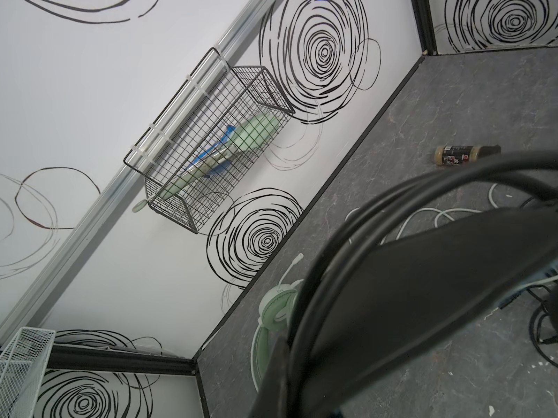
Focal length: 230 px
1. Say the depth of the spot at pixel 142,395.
Approx. 604 millimeters
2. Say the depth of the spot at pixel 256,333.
Approx. 549 millimeters
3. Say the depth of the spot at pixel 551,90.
Approx. 421 millimeters
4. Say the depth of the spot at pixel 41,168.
Approx. 437 millimeters
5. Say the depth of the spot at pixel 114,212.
Approx. 520 millimeters
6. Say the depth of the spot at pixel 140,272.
Approx. 597 millimeters
